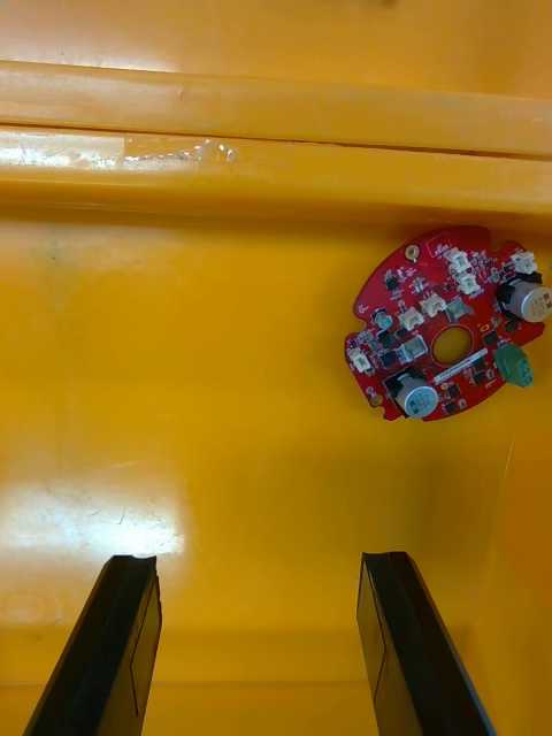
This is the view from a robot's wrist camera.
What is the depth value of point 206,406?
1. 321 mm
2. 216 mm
2
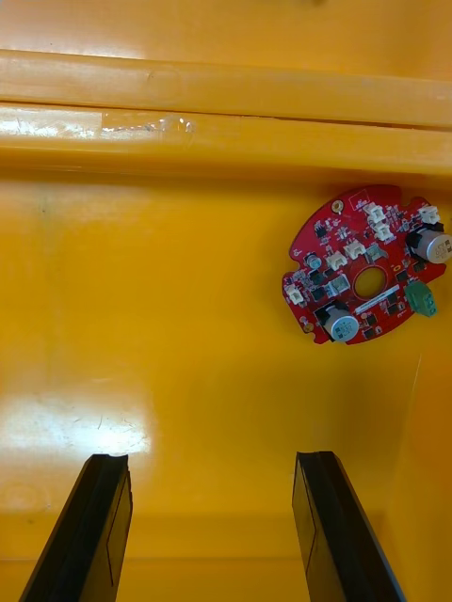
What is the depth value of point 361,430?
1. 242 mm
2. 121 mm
1
